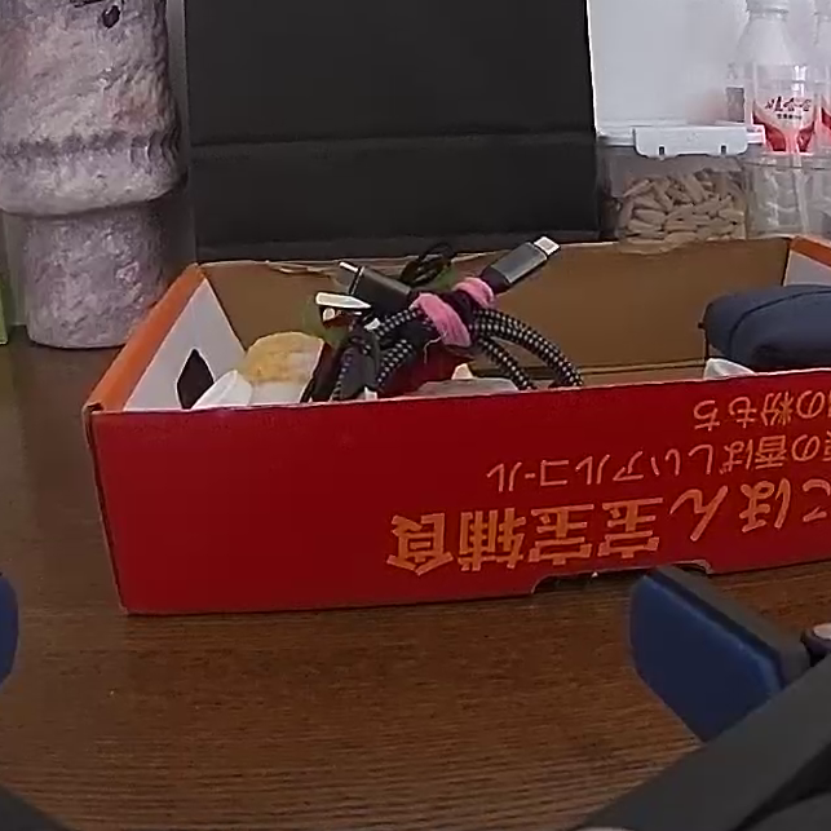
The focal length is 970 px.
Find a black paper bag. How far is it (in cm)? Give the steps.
Position in the image: (387, 53)
Endpoints: (185, 53), (585, 26)
Size in pixels = sqrt((585 - 185)**2 + (53 - 26)**2) = 401 px
True size ~ 24.9 cm
Distance from the camera = focal length * true size / size in pixels = 970 * 24.9 / 401 = 60.2 cm
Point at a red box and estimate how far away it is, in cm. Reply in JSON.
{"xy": [431, 496], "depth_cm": 28.3}
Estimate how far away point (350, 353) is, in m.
0.32
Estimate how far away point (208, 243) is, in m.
0.61
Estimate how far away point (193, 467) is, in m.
0.28
